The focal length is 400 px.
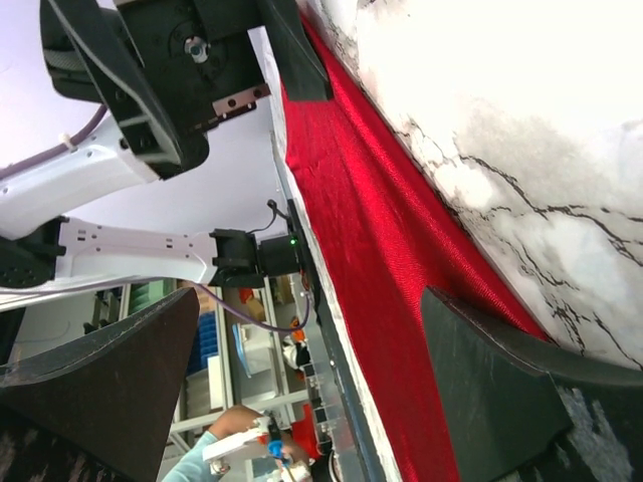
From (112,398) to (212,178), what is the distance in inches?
31.20

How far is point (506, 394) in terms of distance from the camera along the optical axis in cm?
8.1

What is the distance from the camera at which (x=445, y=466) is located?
18.7cm

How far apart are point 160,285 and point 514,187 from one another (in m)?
2.869

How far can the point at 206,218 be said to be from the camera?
35.87 inches

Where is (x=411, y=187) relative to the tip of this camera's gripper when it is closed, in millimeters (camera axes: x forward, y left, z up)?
(-3, -38, 40)

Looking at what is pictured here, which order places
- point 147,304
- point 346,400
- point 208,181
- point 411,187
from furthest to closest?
point 147,304, point 208,181, point 346,400, point 411,187

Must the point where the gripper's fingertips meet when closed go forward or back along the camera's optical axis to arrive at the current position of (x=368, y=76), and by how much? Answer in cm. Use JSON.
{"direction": "forward", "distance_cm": 3.1}

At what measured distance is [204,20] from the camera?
0.250 meters

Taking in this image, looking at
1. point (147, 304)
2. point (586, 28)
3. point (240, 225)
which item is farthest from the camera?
point (147, 304)

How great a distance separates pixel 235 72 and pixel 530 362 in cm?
27.1

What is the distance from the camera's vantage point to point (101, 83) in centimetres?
23.1

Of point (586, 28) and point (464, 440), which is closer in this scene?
point (586, 28)

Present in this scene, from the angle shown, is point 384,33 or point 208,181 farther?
point 208,181

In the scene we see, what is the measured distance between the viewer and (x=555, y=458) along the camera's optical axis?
0.218ft

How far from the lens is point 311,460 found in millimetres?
1097

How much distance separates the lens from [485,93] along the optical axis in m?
0.099

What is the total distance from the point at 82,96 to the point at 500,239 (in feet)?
1.154

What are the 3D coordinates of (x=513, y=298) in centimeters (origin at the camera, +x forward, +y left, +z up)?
(10.6, -5.1, -1.5)

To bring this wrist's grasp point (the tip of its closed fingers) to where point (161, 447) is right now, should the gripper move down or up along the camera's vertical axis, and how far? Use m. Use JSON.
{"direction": "down", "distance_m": 0.041}

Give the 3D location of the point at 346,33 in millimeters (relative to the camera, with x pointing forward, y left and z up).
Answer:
(197, -11, 105)

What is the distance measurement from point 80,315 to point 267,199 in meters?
2.496

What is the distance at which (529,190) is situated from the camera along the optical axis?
91 mm

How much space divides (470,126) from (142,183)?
0.369 meters

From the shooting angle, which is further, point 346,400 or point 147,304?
point 147,304

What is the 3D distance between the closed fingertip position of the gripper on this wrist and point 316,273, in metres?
0.415

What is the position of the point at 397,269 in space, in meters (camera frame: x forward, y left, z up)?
(0.189, -0.035, -0.013)
